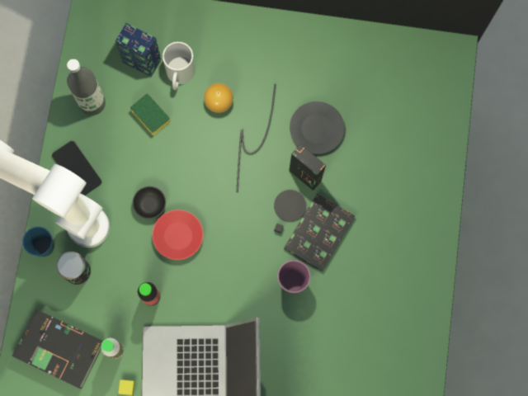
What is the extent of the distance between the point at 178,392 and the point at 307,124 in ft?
2.715

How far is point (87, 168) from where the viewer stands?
8.801 ft

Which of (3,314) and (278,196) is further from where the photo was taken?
(3,314)

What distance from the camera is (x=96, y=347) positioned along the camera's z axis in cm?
254.2

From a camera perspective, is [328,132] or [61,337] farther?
[328,132]

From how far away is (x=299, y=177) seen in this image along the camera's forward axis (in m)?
2.677

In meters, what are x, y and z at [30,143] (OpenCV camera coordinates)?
(-0.820, -0.190, 3.343)

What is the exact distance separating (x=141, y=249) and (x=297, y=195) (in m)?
0.459

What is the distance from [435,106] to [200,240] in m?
0.780

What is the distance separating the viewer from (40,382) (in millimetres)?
2555

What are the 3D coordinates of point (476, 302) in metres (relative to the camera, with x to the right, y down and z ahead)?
(0.721, 0.354, 3.234)

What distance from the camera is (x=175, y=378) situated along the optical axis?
100.38 inches

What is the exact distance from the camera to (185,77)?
8.896ft

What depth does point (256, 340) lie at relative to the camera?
239.5cm

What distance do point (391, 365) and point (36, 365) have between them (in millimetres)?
949

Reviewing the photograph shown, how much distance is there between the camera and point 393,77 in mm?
2763

